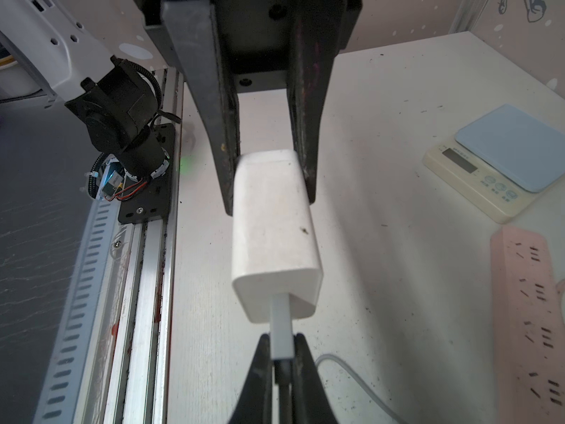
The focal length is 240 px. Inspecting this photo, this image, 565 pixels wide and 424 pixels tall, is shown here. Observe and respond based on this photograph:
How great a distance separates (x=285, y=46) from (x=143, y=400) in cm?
31.8

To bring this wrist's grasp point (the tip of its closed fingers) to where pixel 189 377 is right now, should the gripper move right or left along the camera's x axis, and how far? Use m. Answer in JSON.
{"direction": "left", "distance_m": 0.097}

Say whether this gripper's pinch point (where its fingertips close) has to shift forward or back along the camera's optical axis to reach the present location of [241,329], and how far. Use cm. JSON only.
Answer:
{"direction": "forward", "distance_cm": 17.4}

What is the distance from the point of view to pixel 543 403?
0.663 ft

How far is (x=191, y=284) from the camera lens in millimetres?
300

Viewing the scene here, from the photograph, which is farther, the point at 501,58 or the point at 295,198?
the point at 501,58

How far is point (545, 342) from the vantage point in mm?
224

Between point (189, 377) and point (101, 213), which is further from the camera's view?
point (101, 213)

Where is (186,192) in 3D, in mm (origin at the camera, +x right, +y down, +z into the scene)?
(-152, -29, 376)

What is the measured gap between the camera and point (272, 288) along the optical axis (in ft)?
0.27

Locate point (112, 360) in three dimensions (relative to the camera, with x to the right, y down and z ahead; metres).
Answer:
(-0.187, 0.152, 0.260)

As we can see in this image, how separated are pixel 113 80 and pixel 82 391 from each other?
0.32 meters

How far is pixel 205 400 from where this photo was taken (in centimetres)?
23.8

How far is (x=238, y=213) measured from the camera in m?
0.09

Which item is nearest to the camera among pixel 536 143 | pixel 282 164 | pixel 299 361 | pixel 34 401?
pixel 299 361

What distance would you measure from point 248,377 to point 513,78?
0.69m

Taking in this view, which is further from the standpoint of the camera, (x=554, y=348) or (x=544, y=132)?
(x=544, y=132)

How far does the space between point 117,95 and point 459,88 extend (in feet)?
1.93

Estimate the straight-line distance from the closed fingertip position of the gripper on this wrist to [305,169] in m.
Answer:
0.07

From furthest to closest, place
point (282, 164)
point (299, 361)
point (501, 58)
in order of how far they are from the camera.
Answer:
point (501, 58), point (282, 164), point (299, 361)

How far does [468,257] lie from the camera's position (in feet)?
0.98

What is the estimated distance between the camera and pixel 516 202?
0.31 m

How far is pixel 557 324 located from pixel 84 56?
0.54m

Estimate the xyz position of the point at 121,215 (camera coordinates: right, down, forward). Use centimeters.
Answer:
(-23.7, 0.5, 34.6)

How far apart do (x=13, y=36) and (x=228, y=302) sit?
0.33 metres

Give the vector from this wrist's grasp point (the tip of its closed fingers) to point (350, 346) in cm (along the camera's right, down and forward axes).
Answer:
(7.2, 8.4, 15.9)

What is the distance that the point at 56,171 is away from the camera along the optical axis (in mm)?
410
